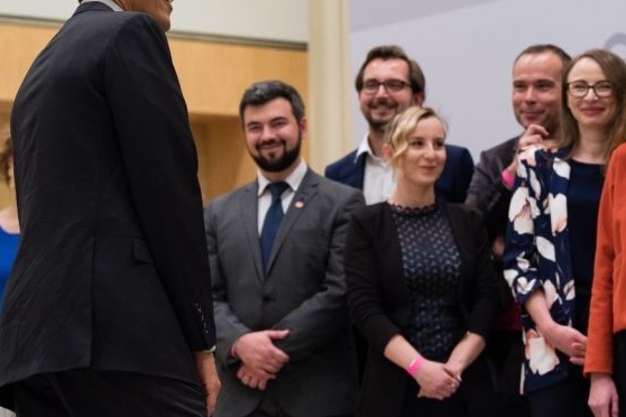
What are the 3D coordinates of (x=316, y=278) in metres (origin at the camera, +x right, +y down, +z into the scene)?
(0.01, 0.23, 4.19)

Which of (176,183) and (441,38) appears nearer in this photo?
(176,183)

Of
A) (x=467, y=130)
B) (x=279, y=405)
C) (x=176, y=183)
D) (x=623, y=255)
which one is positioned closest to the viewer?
(x=176, y=183)

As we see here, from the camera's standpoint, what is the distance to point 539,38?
4.79 m

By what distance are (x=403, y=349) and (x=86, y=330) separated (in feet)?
4.79

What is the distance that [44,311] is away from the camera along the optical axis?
2514 mm

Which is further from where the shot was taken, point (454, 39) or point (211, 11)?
point (211, 11)

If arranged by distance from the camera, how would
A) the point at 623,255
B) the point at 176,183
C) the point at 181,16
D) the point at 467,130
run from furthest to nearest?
the point at 181,16, the point at 467,130, the point at 623,255, the point at 176,183

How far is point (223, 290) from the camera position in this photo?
14.1 feet

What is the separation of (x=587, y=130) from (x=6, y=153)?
238 cm

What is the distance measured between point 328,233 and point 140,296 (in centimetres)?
173

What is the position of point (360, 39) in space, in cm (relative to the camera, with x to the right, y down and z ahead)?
(20, -72, 547)

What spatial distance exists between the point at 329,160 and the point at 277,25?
79 centimetres

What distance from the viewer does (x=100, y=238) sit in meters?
2.53

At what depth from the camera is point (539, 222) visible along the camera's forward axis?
3.70 m

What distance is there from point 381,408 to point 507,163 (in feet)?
2.92

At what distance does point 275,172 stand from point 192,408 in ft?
6.02

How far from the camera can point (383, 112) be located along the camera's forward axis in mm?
4459

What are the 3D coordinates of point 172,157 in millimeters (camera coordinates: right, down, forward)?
(-276, -100, 2538)

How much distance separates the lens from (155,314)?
8.26 ft

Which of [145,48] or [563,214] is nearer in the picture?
[145,48]

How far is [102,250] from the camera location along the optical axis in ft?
8.28

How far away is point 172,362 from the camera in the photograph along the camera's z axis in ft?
8.24
